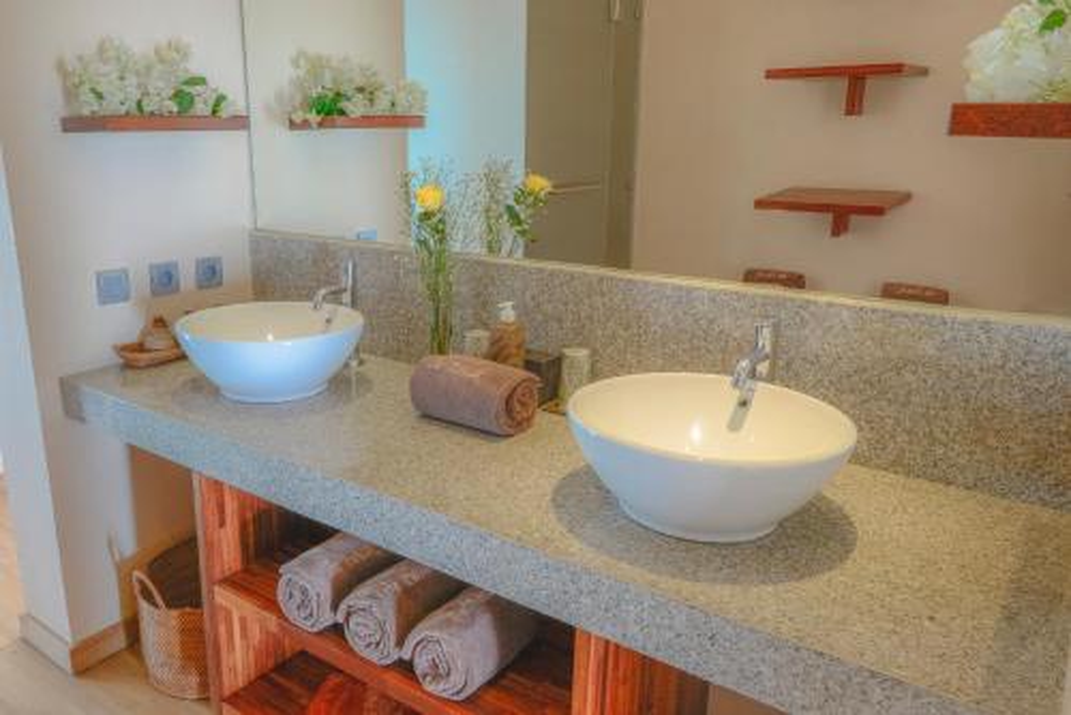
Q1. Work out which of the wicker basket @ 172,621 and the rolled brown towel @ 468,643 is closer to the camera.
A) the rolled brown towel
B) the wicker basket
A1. A) the rolled brown towel

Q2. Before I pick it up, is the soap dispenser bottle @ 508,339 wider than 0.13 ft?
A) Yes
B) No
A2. A) Yes

